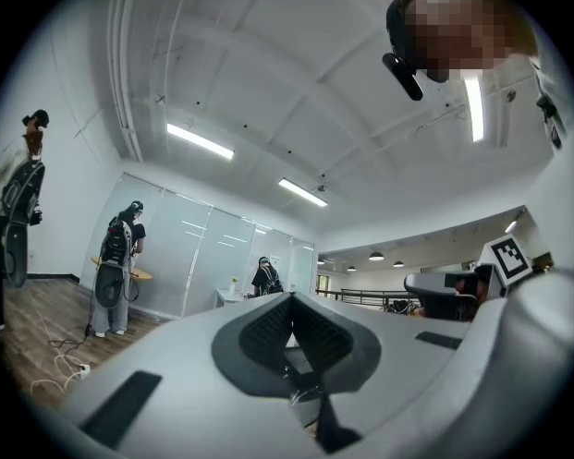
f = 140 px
The distance between the lens and pixel 356,244 is 10.8 feet.
The distance between the camera and pixel 166,160 comes out to 8.0 feet.
The segment joining pixel 353,185 and pixel 293,188 has a length of 6.1 feet.
Pixel 293,188 sits 8.8 feet from the camera.
The picture puts pixel 356,278 at a depth of 15.9 feet.
